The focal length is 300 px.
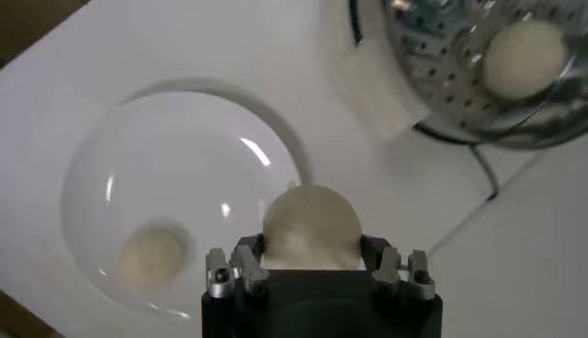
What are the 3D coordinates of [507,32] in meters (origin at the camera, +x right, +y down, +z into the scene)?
(0.216, -0.142, 0.307)

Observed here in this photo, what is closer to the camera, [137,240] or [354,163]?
[137,240]

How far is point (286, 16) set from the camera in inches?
16.38

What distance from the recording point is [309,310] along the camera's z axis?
0.433 ft

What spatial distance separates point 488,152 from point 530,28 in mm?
264

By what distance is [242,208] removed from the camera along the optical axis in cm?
44.4

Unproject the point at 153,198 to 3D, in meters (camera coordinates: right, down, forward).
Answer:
(-0.201, 0.040, 0.419)

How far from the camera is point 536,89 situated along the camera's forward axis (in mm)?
306

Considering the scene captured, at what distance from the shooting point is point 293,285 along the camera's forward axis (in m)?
0.154

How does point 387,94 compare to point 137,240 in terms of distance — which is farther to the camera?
point 137,240

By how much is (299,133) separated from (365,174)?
0.124m

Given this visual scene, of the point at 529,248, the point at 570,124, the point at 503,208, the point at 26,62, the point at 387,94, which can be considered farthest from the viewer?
the point at 503,208

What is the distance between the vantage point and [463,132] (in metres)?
0.265

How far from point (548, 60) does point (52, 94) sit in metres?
0.561

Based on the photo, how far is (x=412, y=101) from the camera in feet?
0.834

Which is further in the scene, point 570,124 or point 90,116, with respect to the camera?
point 90,116

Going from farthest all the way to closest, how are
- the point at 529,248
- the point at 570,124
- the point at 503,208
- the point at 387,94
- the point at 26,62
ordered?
the point at 503,208 > the point at 529,248 > the point at 26,62 > the point at 570,124 > the point at 387,94

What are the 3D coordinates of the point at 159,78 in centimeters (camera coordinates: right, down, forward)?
(-18.4, -12.2, 39.9)

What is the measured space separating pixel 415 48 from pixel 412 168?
0.233m

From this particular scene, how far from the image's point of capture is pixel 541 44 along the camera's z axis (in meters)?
0.290

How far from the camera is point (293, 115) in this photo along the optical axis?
44.1 centimetres

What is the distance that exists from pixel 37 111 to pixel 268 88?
29.6 cm

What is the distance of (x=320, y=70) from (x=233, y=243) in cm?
28.7
